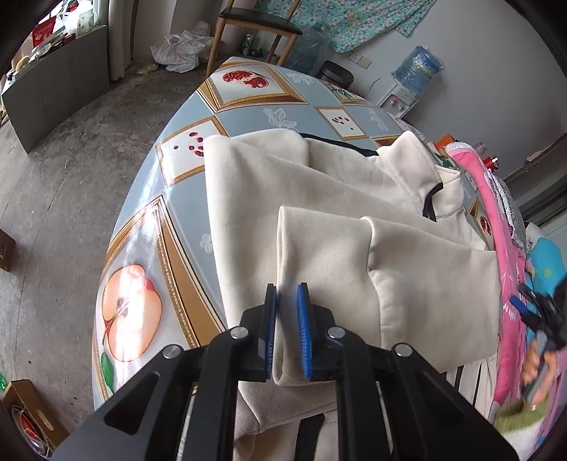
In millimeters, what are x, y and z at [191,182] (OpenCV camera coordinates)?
(-70, -43, 152)

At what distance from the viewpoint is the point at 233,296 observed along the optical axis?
0.12 metres

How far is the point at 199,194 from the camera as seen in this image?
0.15 meters

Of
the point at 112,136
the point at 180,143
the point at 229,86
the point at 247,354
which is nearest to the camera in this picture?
the point at 247,354

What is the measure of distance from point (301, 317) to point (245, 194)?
85 millimetres

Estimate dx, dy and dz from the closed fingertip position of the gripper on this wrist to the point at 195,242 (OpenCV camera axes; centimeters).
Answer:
(-5.8, -3.3, 0.5)

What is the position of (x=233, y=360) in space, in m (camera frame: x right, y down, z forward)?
(-0.017, 0.040, 0.063)

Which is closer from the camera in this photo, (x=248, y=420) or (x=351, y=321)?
(x=248, y=420)

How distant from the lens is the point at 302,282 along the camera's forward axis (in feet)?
0.40

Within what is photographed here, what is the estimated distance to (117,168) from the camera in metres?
0.56

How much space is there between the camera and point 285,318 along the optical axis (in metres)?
0.11

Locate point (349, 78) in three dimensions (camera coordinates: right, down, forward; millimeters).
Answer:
(441, -1062, 1114)

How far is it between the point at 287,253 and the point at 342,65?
1.81 m

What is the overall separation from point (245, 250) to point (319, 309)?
0.192 ft

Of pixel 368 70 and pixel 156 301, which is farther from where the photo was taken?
pixel 368 70

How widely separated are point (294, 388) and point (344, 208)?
5.43 inches

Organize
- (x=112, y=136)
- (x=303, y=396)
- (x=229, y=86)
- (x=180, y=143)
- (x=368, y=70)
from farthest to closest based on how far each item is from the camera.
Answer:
(x=368, y=70) > (x=112, y=136) > (x=229, y=86) > (x=180, y=143) > (x=303, y=396)

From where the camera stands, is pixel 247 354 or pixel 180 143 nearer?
pixel 247 354

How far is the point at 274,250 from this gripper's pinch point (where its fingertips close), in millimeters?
29

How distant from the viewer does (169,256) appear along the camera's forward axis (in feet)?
0.42

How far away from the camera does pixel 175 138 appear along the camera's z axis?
17.1cm

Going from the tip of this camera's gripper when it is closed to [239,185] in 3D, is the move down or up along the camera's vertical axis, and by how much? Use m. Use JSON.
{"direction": "up", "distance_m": 0.069}

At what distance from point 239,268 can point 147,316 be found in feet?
0.23

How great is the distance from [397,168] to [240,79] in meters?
0.23

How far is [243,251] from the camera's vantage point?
0.13 meters

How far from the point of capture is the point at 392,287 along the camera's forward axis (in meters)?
0.13

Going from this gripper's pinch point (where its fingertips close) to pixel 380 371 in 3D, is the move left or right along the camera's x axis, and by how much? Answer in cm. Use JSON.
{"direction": "right", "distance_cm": 3.6}
